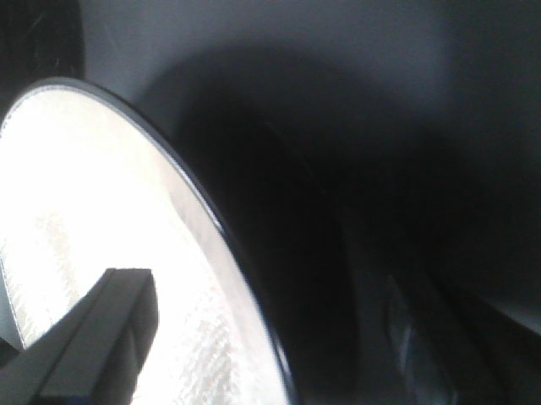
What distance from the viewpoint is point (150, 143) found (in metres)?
0.119

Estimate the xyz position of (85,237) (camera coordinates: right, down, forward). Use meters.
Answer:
(-0.091, 0.024, 0.208)

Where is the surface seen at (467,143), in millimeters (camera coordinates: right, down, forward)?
(50, -12, 107)

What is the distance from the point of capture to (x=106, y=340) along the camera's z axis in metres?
0.078

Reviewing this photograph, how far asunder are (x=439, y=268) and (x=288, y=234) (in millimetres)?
50

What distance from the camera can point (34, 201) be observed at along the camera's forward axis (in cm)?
21.6

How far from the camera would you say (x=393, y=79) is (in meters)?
0.115

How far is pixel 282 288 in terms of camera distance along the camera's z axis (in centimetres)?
14.6

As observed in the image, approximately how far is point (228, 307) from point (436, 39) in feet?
0.325

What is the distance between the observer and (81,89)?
0.135 m

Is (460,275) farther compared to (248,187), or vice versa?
(248,187)

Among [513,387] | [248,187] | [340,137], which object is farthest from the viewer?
[248,187]

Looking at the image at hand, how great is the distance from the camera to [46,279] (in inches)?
9.24

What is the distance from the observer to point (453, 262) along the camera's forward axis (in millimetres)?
117

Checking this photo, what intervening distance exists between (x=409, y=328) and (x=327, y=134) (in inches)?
2.59

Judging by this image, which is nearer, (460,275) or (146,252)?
(460,275)

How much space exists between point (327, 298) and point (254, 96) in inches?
2.94

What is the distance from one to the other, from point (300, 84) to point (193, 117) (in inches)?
2.20

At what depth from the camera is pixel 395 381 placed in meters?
0.140

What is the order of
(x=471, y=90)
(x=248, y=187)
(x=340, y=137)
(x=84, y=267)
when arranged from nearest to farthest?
1. (x=471, y=90)
2. (x=340, y=137)
3. (x=248, y=187)
4. (x=84, y=267)

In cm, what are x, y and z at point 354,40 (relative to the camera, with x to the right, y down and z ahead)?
(2.4, -4.2, 11.9)

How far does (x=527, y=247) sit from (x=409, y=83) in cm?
5.0

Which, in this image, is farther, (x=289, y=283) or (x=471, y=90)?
(x=289, y=283)
